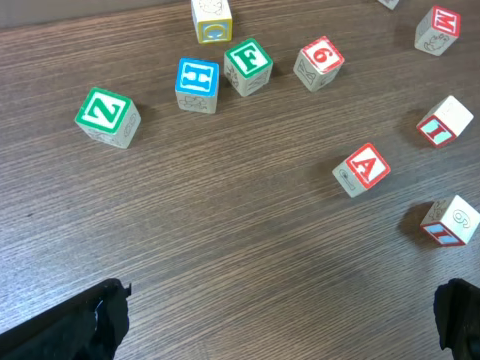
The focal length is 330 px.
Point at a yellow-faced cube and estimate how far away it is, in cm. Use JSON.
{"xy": [208, 23], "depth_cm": 26.6}
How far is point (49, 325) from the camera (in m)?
0.07
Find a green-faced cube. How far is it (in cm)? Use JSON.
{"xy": [248, 61], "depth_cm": 25.8}
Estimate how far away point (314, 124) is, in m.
0.29
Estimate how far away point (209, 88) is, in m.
0.25
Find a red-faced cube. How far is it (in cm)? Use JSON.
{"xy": [319, 60], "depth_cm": 27.2}
